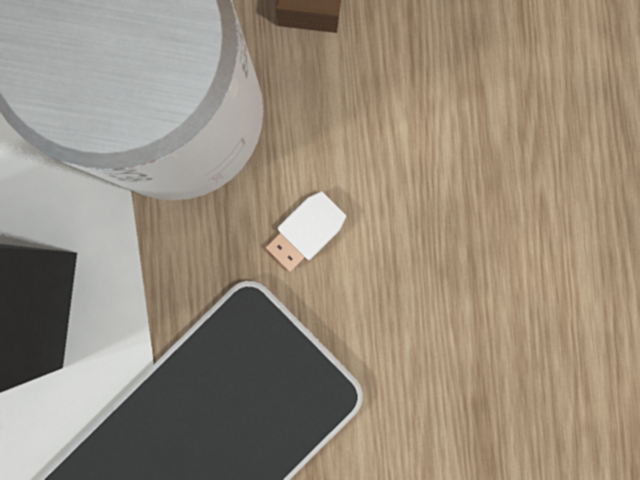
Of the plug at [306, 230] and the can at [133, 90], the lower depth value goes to the can.
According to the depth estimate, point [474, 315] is 326 mm from the camera.
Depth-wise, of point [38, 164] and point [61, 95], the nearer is point [61, 95].
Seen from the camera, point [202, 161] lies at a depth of 257 mm.
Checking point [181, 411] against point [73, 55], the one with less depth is point [73, 55].
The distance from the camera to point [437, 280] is 327 mm.
